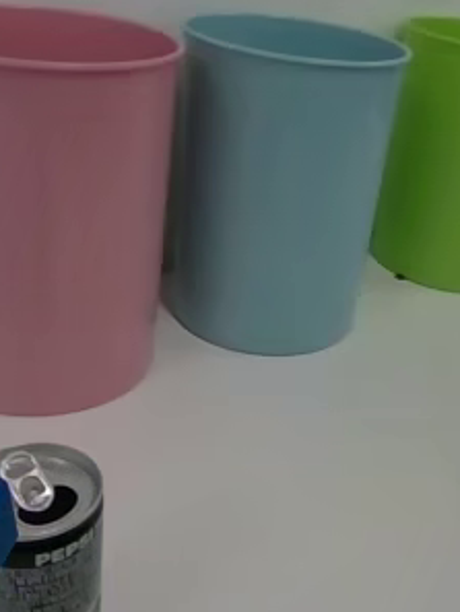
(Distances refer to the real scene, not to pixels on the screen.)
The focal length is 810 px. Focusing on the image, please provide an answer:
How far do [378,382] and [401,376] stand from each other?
0.023m

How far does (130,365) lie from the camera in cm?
55.0

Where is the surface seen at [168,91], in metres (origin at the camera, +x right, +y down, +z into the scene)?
(-0.036, -0.127, 0.479)

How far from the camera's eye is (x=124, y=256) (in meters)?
0.503

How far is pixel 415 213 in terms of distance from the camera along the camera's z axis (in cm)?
72.3

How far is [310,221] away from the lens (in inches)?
22.23

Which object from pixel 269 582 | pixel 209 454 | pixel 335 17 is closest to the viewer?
pixel 269 582

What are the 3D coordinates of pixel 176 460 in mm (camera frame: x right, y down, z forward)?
(-31, 93, 501)

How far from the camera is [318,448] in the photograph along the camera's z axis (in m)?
0.519

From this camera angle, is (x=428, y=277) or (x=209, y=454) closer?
(x=209, y=454)

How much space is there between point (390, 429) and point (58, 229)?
251mm

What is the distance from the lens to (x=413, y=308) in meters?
0.705

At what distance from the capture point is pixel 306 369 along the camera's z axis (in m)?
0.601

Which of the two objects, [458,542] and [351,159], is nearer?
[458,542]

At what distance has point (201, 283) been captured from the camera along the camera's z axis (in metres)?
0.609

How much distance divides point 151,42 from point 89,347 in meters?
0.204

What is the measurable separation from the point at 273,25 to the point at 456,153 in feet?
0.627

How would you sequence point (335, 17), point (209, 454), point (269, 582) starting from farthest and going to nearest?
point (335, 17)
point (209, 454)
point (269, 582)

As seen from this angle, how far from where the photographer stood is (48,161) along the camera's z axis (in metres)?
0.449

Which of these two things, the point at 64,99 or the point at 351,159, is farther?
the point at 351,159

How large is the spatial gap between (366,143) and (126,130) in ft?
0.582

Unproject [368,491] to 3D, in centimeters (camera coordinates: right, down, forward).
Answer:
(8.3, 11.1, 48.3)

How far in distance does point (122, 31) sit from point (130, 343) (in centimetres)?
21.0
